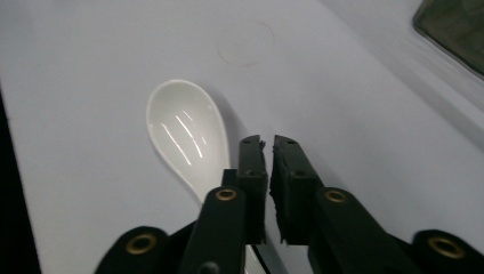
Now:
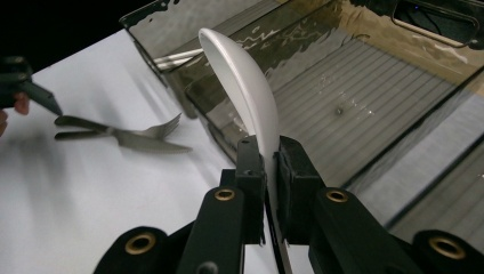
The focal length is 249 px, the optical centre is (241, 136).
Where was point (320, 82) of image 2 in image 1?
out of view
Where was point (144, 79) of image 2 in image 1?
out of view
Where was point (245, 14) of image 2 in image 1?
out of view
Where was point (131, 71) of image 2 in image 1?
out of view
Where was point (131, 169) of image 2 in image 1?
out of view
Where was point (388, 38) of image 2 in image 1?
out of view
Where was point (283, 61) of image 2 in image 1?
out of view
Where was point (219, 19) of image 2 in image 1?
out of view
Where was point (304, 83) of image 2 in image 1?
out of view
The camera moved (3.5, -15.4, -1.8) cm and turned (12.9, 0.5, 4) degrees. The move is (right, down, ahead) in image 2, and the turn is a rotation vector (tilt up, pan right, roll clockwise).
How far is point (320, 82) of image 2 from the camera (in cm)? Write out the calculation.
Match in image 1: out of view, so can't triangulate
Depth by eye ≈ 30.0 cm
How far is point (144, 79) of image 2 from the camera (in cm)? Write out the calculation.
Match in image 1: out of view, so can't triangulate
Depth by eye ≈ 36.7 cm
